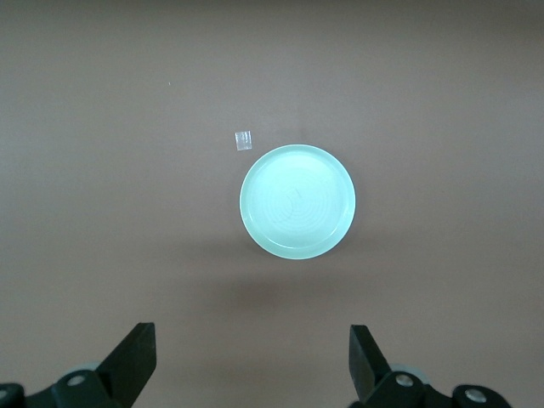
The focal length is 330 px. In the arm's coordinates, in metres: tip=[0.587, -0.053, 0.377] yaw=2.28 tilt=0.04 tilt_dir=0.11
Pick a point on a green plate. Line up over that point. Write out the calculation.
Green plate: at (297, 201)
Spot straight below the gripper: (273, 218)
Offset right in the image: about 0.039 m
Offset up in the image: about 0.027 m
Image right, in the arm's axes = (cos(yaw), sin(yaw)) = (cos(2.28), sin(2.28)) = (-0.651, 0.759)
Image up, in the arm's axes = (-sin(yaw), cos(yaw)) = (-0.759, -0.651)
Move = offset right * image right + offset up * image up = 0.039 * (-0.651, 0.759) + 0.027 * (-0.759, -0.651) = (-0.046, 0.012) m
New position = tip + move = (0.587, -0.053) + (-0.046, 0.012) = (0.541, -0.041) m
Distance to move = sqrt((-0.046)^2 + 0.012^2) = 0.048 m
Lined up before moving (within 0.02 m)? 0.048 >= 0.02, so no
